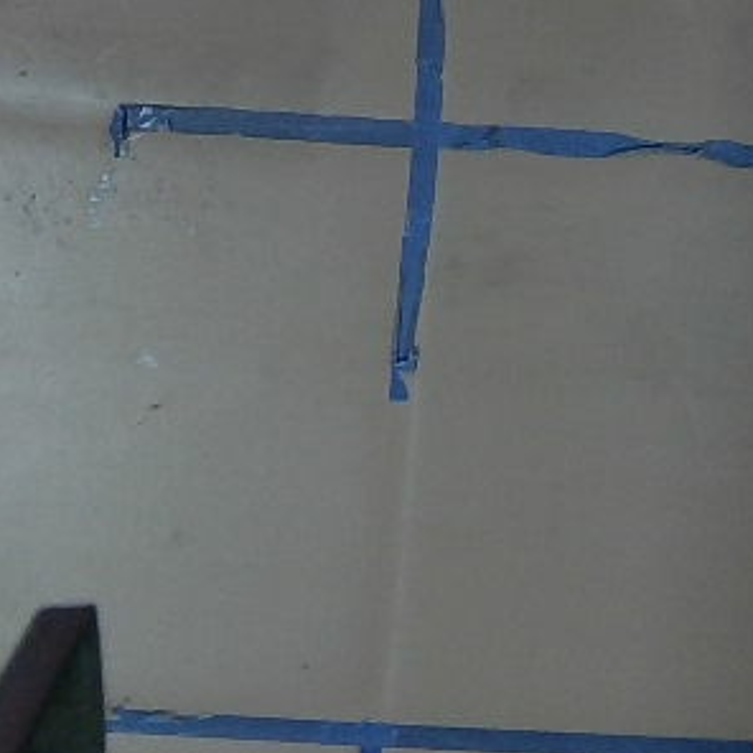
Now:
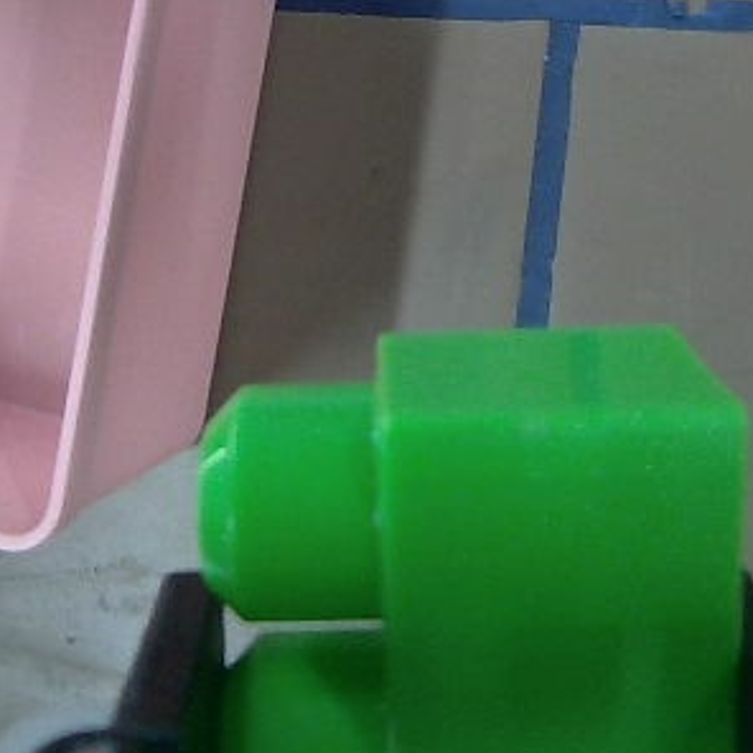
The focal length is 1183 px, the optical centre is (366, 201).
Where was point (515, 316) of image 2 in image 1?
out of view
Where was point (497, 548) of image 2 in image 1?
out of view
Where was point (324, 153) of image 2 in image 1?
out of view
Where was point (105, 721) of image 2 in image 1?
on the gripper
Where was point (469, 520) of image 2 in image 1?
out of view
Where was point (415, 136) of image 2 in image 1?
out of view
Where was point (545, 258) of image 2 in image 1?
out of view
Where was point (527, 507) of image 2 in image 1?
out of view
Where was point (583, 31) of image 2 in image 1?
out of view
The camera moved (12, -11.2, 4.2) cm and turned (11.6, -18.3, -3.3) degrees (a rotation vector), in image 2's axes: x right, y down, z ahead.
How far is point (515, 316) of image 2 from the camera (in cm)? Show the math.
Match in image 1: out of view, so can't triangulate
Depth ≈ 36.9 cm
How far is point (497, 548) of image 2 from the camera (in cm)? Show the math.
Match in image 1: out of view, so can't triangulate
Depth ≈ 12.8 cm
